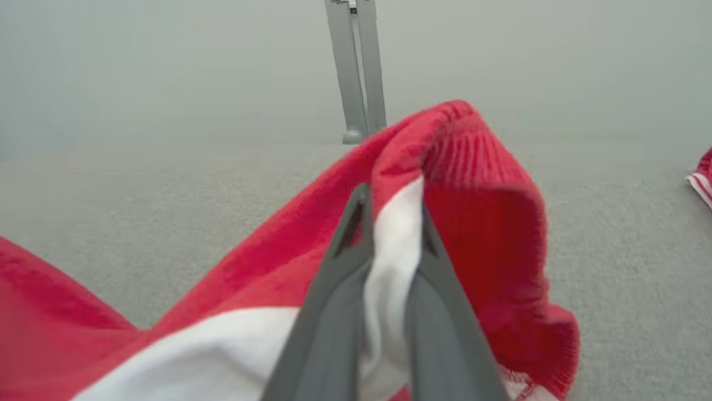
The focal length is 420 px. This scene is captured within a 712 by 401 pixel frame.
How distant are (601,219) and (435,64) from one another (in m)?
0.435

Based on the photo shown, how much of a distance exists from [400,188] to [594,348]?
0.197 meters

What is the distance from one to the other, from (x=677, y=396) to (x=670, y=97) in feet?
1.933

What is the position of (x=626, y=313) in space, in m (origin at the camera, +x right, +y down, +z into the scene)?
(0.155, 0.065, 0.240)

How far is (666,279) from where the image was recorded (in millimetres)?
254

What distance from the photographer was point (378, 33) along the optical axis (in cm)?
65.9

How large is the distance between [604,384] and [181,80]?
2.643 ft

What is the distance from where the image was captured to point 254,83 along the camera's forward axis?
2.499ft

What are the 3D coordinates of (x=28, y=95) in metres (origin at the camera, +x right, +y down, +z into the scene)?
(-0.714, -0.228, 0.896)

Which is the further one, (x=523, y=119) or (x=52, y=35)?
(x=52, y=35)

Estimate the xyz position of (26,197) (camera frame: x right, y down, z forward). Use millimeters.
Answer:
(-350, -3, 448)

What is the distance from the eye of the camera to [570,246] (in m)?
0.287

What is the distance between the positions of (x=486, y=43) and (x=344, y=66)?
236 mm

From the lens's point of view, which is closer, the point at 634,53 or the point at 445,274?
the point at 445,274

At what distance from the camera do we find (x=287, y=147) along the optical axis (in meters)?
0.469

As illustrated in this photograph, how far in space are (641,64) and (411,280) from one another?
2.317 feet

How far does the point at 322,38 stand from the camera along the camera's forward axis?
2.240ft

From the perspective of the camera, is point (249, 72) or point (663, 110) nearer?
point (663, 110)

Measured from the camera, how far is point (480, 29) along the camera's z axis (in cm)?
61.8

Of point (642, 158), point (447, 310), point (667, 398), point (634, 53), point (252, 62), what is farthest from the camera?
point (252, 62)

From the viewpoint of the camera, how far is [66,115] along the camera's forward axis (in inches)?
35.71

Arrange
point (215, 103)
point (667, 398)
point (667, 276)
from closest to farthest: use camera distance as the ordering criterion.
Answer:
point (667, 398) → point (667, 276) → point (215, 103)

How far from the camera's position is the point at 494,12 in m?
0.598
